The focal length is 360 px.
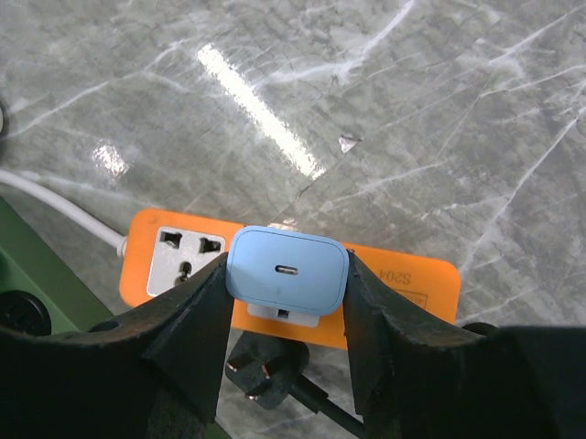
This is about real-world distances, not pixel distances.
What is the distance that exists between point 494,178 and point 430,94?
57 millimetres

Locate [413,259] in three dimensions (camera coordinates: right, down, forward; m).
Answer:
(0.054, 0.020, 0.170)

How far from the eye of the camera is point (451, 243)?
0.195 metres

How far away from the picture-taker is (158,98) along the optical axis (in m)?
0.203

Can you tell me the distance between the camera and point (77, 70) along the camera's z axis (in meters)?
0.205

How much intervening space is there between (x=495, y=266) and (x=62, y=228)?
0.804 ft

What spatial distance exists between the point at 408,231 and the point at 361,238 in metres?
0.026

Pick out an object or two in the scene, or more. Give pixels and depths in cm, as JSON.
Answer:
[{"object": "free socket", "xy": [187, 251], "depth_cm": 17.1}, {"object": "light blue charger plug", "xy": [286, 268], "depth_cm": 12.8}]

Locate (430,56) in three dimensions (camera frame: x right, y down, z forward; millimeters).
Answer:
(71, -87, 193)

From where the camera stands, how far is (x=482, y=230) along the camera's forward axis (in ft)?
0.636

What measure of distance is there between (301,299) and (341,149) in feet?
0.324

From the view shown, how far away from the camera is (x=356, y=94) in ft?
0.643

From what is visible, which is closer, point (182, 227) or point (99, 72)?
point (182, 227)

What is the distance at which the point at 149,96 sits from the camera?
20.3cm

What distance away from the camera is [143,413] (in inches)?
2.70

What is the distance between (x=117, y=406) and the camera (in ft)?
0.198

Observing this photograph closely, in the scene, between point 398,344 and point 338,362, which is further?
point 338,362

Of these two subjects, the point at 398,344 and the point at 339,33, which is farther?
the point at 339,33
